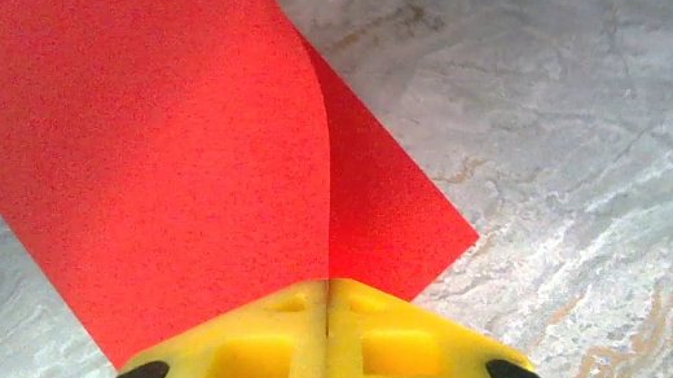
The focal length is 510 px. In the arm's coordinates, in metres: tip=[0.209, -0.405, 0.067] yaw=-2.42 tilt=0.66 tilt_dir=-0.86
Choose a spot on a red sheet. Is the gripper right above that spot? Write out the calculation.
Red sheet: at (171, 150)
Spot straight below the gripper: (323, 283)
Error right in the image ≈ -0.043 m
Error up in the image ≈ 0.036 m
Image right, in the arm's axes = (cos(yaw), sin(yaw)) = (cos(-2.42), sin(-2.42)) = (-0.751, -0.661)
Image up, in the arm's axes = (-sin(yaw), cos(yaw)) = (0.661, -0.751)
Move = error right × image right + error up × image up = -0.043 × (-0.751, -0.661) + 0.036 × (0.661, -0.751) = (0.056, 0.001) m
Goal = tip + move = (0.209, -0.405) + (0.056, 0.001) = (0.265, -0.404) m
Distance to move = √(0.056² + 0.001²) = 0.056 m
Lined up (within 0.02 m)? 0.056 ≥ 0.02, so no
